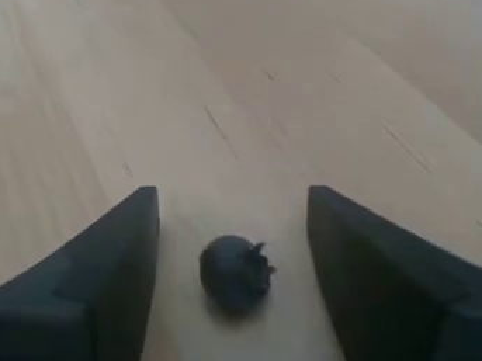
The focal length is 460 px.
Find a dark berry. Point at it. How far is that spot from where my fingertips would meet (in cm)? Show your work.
Where the fingertips would meet: at (245, 209), depth ≈ 10.9 cm
Dark berry: at (235, 271), depth ≈ 9.6 cm
Forward = object depth - fingertip depth = 9.6 - 10.9 = -1.3 cm
Right of the fingertips ≈ -0.3 cm
Down from the fingertips ≈ 1.1 cm
Distance = sqrt(forward^2 + right^2 + down^2) = sqrt((-1.3)^2 + (-0.3)^2 + 1.1^2) = 1.7 cm
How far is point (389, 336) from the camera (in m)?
0.072
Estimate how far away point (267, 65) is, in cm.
14.2
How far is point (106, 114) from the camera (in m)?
0.133
